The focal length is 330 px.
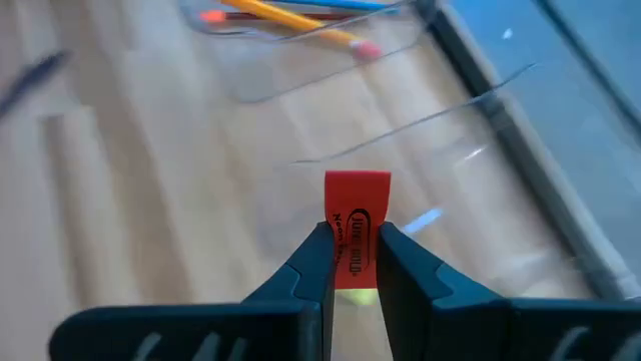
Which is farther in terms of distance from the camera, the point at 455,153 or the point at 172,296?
the point at 455,153

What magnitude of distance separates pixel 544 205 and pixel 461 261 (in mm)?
107

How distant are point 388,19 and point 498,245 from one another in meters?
0.269

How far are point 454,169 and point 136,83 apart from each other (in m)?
0.325

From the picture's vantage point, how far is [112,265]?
0.266 m

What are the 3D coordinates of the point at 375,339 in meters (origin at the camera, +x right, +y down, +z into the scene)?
(0.040, 0.131, 0.267)

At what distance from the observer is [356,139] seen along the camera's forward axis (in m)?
0.320

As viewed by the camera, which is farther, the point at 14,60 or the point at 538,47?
the point at 538,47

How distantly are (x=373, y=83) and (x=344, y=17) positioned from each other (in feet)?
0.296

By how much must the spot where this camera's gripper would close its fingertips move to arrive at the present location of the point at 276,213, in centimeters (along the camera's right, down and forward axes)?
(-5.5, 1.0, 18.3)

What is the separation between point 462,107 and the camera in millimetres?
342

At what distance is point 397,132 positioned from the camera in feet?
1.071

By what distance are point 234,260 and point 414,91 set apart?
0.804ft

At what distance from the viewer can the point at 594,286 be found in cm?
29.5

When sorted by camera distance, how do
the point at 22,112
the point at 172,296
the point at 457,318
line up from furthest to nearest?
the point at 22,112, the point at 172,296, the point at 457,318

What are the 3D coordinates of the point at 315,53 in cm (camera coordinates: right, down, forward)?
(-1.1, -13.6, 34.7)

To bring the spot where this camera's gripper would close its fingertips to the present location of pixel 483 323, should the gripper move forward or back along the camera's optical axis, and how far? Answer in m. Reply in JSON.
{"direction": "back", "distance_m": 0.064}

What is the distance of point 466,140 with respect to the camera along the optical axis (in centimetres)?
33.0

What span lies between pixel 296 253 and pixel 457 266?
0.251m

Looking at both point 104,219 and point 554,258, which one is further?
point 554,258

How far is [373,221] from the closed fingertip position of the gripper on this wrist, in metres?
0.009

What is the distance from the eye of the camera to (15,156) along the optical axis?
28.6 centimetres

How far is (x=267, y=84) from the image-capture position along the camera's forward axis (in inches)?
13.02

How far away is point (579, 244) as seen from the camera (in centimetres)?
30.5

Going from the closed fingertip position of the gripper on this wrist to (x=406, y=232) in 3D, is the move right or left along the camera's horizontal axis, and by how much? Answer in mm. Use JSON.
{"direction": "right", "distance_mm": 62}

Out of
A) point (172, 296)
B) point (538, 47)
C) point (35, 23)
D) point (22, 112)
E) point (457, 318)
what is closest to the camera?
point (457, 318)

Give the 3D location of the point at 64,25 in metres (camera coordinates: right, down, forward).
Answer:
(-0.270, -0.160, 0.330)
